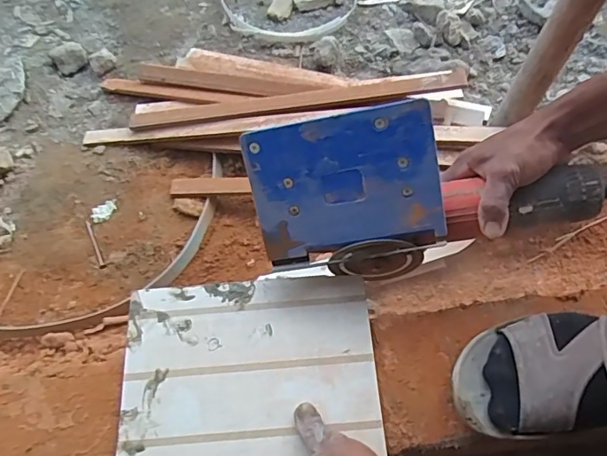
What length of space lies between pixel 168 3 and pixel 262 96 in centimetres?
32.7

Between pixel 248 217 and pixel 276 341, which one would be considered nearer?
pixel 276 341

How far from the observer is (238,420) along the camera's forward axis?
18.64 inches

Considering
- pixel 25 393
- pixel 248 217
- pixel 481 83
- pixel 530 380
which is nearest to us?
pixel 530 380

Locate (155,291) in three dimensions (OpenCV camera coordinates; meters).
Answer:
(-0.158, 0.068, 0.538)

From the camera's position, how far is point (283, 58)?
87.4cm

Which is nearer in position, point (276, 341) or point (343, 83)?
point (276, 341)

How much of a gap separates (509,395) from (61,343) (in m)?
0.535

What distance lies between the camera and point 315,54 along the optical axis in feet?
2.818

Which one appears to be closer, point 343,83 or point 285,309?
point 285,309

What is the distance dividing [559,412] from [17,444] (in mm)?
504

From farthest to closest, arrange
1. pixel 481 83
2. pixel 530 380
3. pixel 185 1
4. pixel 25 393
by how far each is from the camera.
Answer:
pixel 185 1, pixel 481 83, pixel 25 393, pixel 530 380

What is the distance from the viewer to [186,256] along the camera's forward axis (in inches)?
27.34

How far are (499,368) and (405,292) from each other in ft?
0.627

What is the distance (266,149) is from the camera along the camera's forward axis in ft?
1.577

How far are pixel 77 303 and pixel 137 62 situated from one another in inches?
16.73

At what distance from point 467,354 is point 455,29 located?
2.000 feet

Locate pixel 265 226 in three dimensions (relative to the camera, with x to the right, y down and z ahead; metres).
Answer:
(-0.038, -0.001, 0.506)

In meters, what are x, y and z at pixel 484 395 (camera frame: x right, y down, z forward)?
(0.171, 0.158, 0.468)

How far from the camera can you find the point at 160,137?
76.7cm

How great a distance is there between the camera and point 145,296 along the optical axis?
53.7 cm

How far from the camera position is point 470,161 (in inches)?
19.89

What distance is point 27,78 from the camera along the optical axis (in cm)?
87.0
